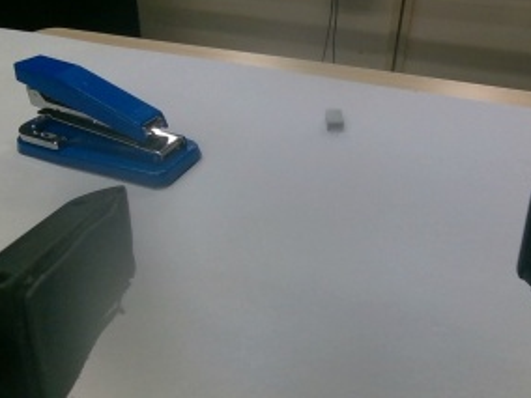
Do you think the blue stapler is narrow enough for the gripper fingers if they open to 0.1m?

Yes.

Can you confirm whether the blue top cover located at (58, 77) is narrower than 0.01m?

No.

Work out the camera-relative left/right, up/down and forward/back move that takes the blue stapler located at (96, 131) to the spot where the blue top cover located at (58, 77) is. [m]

0.022 to the left; 0.035 up; 0.007 back

